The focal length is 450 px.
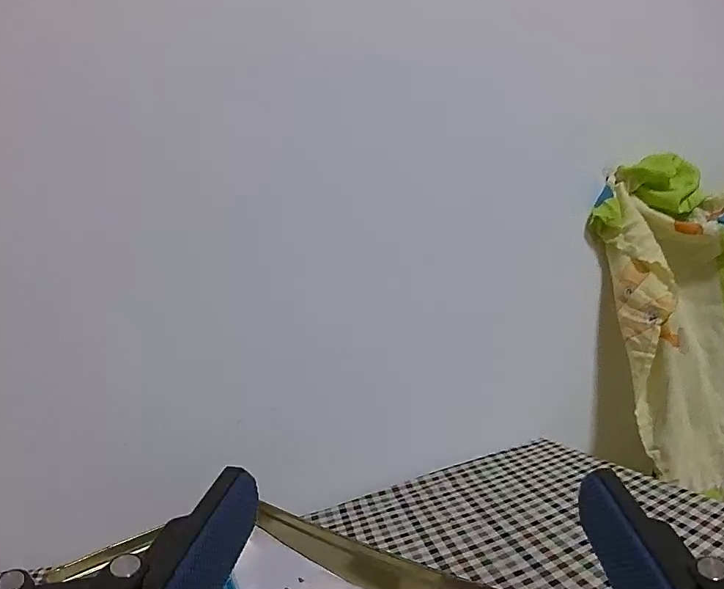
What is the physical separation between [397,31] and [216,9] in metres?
0.20

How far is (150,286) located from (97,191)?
10.8 cm

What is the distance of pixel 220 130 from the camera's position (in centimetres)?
39.3

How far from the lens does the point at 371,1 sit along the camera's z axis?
1.410 ft

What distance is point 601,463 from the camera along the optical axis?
360 mm

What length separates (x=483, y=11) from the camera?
0.47 meters

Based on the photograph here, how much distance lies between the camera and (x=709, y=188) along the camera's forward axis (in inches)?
22.59

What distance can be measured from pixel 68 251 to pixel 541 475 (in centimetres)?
49.1

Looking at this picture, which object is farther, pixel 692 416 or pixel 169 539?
pixel 692 416

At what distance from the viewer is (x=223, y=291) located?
393 mm

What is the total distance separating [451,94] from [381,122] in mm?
91

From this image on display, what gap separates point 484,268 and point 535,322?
8.8 centimetres

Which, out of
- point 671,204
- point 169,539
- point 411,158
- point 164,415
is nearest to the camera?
point 169,539

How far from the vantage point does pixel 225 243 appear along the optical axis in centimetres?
39.4

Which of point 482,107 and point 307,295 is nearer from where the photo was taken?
point 307,295

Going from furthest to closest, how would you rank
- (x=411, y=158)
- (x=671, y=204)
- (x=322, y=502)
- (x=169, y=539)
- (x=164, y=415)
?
(x=671, y=204), (x=411, y=158), (x=322, y=502), (x=164, y=415), (x=169, y=539)

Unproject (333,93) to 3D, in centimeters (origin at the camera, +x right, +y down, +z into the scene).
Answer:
(-3.2, -20.1, 42.1)

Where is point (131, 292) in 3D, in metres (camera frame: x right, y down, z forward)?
(-0.209, -0.007, 0.370)

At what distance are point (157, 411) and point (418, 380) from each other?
0.830ft

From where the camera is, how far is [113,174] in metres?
0.37

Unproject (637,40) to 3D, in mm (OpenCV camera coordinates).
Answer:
(420, -429, 544)

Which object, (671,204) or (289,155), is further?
(671,204)

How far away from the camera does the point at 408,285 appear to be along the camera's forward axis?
1.433ft
